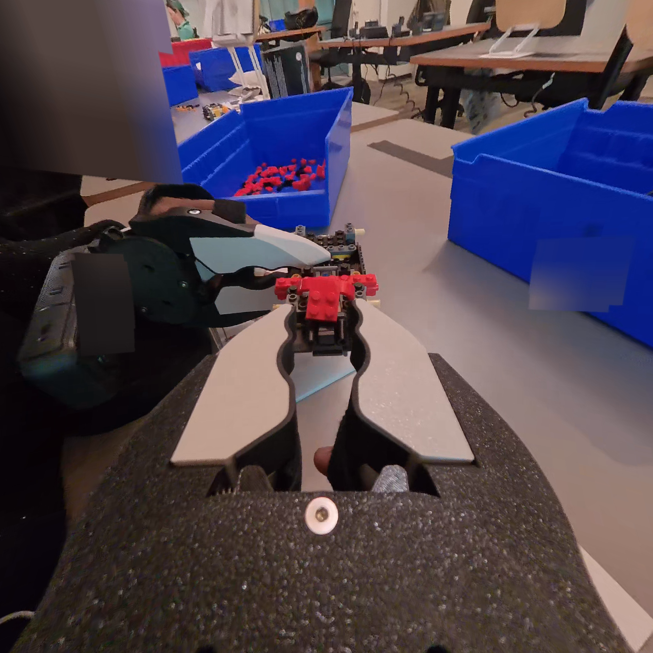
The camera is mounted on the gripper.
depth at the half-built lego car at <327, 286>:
5.7 in.
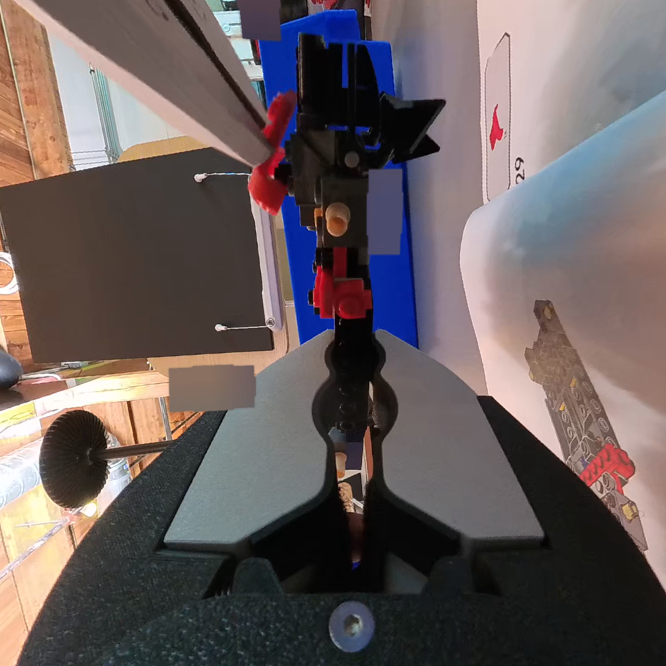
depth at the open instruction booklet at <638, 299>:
3.3 in.
